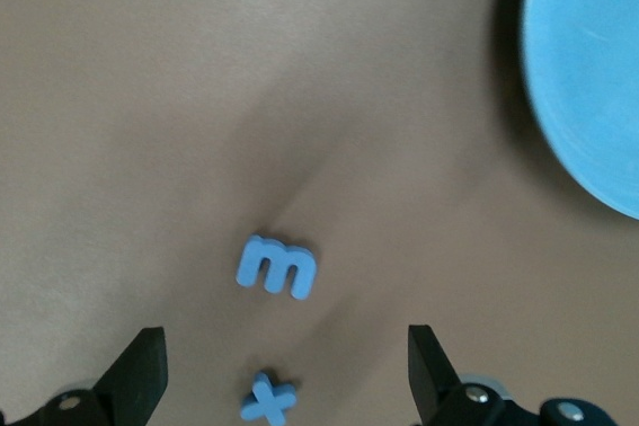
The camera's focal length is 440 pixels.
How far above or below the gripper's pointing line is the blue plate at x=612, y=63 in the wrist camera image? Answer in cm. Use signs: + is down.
-10.9

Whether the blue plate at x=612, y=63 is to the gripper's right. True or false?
True

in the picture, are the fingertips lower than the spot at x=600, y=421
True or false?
False

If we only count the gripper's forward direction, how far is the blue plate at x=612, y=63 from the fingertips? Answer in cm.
6.0

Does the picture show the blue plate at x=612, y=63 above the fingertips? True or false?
True

